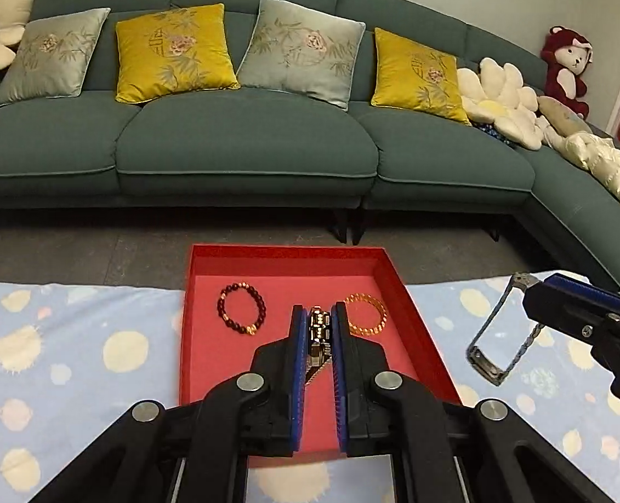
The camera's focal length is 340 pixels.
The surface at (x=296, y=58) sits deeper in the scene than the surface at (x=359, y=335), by 664 mm.
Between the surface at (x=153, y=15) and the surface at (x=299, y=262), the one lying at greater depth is the surface at (x=153, y=15).
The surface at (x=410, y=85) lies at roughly 1140 mm from the camera.
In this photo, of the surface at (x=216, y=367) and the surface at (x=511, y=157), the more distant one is the surface at (x=511, y=157).
